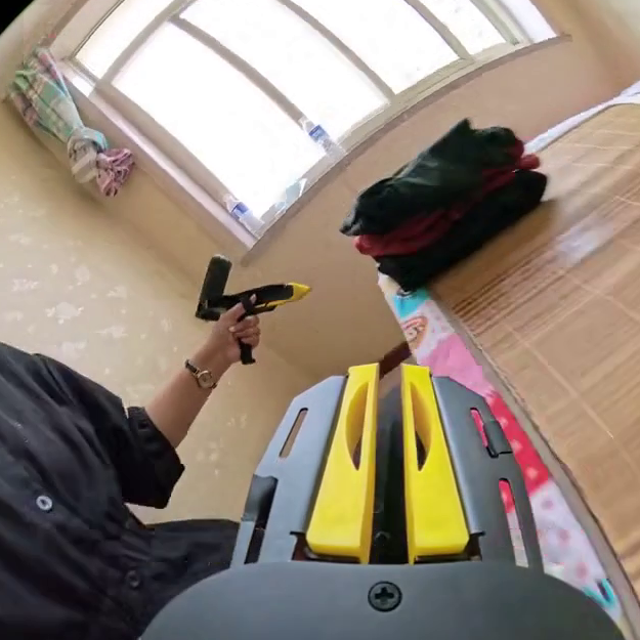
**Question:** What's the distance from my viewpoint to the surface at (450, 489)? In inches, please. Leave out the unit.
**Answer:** 2.3

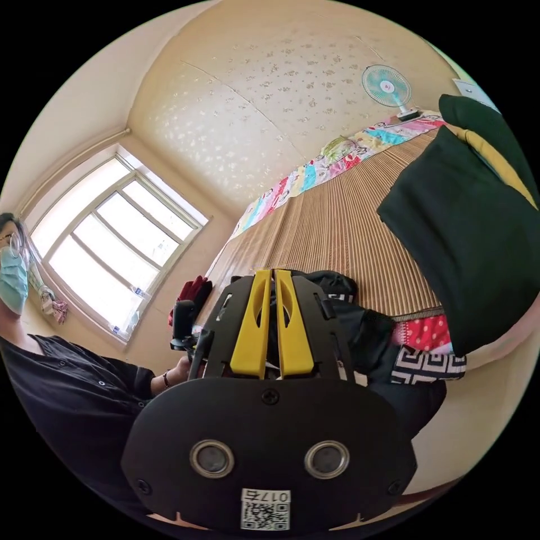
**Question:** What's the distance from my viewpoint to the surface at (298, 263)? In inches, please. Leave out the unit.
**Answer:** 19.9

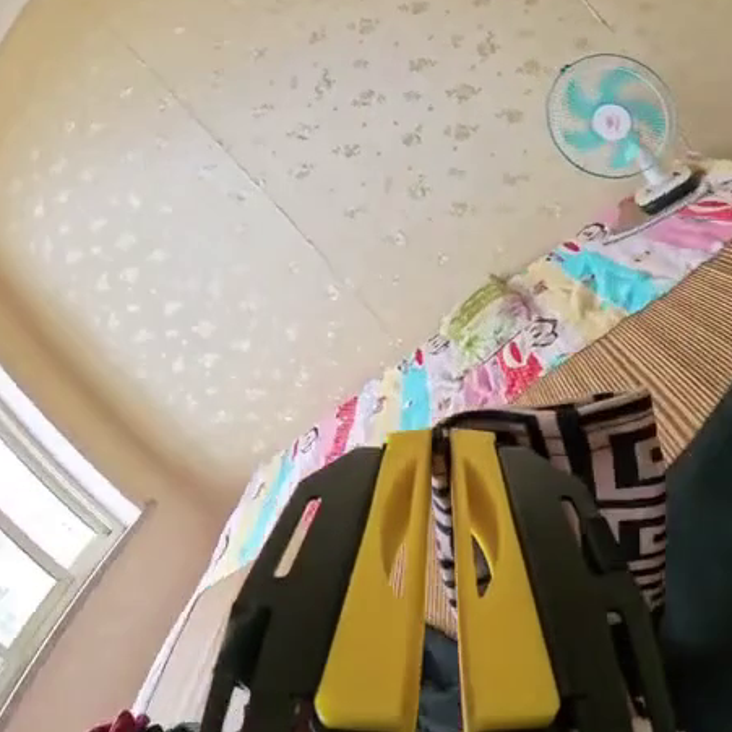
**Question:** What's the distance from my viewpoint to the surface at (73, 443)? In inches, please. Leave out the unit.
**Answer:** 72.9

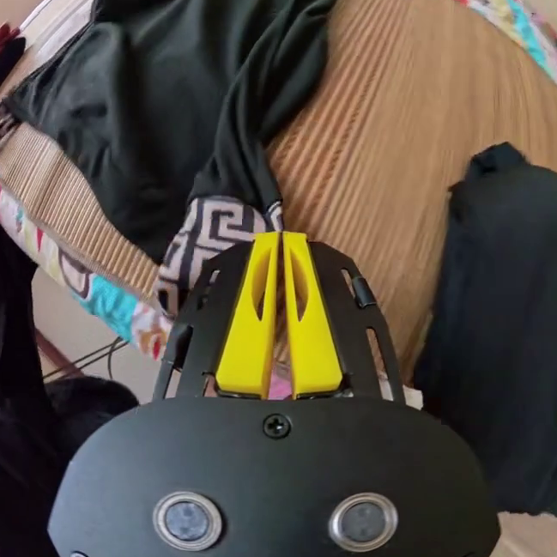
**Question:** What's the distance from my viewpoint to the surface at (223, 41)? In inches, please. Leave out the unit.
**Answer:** 7.7

